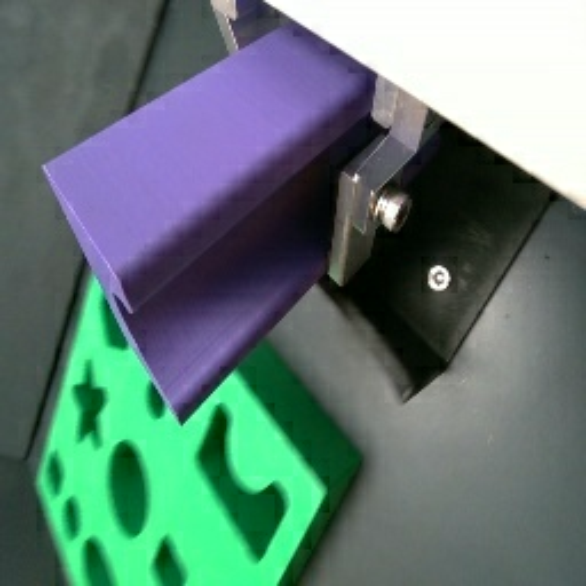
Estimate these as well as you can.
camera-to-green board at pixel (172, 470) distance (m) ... 0.235
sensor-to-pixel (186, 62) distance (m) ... 0.311
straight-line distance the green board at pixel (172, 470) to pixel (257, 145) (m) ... 0.193
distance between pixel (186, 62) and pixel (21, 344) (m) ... 0.311
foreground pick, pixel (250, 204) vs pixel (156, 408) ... pixel (250, 204)
